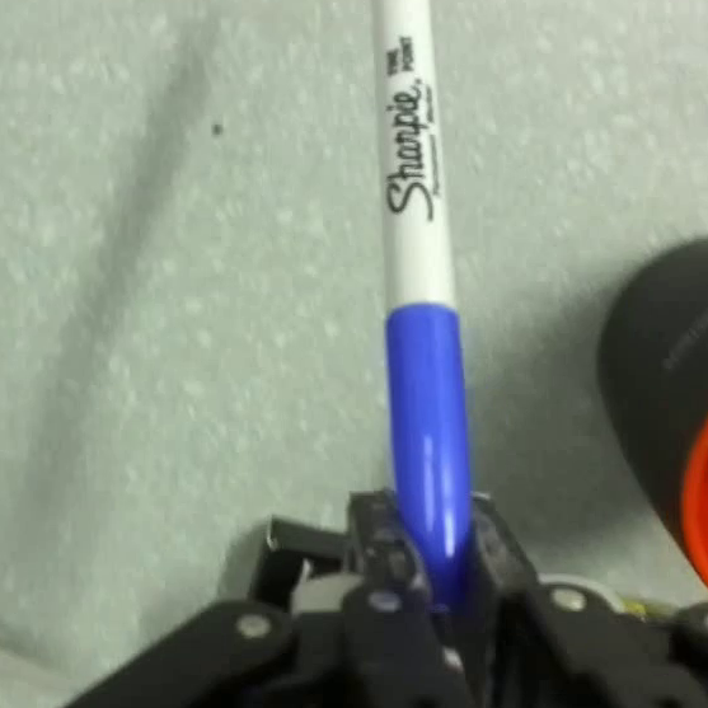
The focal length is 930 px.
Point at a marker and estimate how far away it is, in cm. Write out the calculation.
Position in the image: (425, 329)
Edge pixels: (388, 297), (454, 293)
Apparent size = sqrt((454 - 388)^2 + (297 - 293)^2) = 66 px
Actual size ≈ 1.2 cm
Depth = focal length * actual size / apparent size = 930 * 1.2 / 66 = 16.9 cm
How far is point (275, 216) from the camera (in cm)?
27.3
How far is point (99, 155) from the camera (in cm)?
26.6
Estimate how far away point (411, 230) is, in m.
0.17
